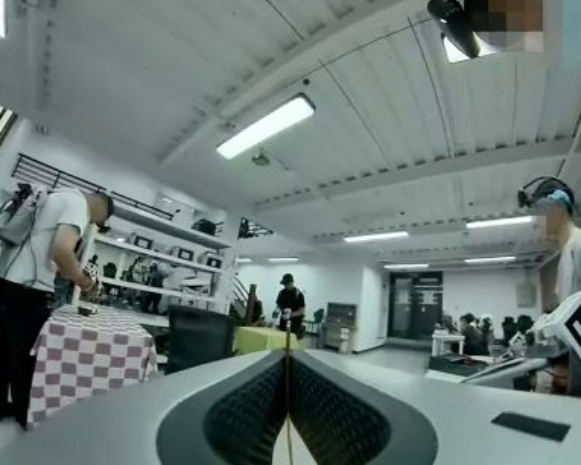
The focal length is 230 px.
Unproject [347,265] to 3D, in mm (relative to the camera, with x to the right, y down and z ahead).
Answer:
(1492, 851, 5855)

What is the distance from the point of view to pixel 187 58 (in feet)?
5.571

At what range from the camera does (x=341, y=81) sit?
1857 mm

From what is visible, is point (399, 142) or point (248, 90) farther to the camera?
point (399, 142)

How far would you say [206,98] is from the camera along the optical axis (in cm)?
216.2

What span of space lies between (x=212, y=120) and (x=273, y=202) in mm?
2366

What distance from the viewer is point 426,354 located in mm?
4852

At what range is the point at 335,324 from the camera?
5699mm

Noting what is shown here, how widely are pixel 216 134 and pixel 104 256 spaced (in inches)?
258.96

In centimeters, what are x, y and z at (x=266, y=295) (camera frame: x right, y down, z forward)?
(-70.1, 188.0, 664.0)

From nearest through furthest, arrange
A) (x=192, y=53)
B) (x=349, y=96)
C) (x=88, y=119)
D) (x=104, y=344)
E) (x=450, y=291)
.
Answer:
(x=104, y=344)
(x=192, y=53)
(x=349, y=96)
(x=88, y=119)
(x=450, y=291)

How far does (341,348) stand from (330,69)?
582.0 centimetres

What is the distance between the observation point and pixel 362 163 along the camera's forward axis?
299.3 cm

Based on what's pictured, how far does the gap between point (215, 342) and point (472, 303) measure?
603.9 centimetres

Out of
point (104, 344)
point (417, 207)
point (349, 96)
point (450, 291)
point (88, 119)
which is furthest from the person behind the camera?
point (450, 291)

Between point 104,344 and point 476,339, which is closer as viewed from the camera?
point 104,344

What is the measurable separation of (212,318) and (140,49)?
7.964 feet

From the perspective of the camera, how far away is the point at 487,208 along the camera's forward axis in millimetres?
3434

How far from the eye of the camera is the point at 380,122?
2.244 metres

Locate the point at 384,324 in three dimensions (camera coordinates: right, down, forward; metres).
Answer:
(2.610, 2.553, 5.852)

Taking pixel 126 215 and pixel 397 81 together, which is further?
pixel 126 215

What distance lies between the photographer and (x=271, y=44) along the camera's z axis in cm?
156.5

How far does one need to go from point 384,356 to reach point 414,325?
4.226ft
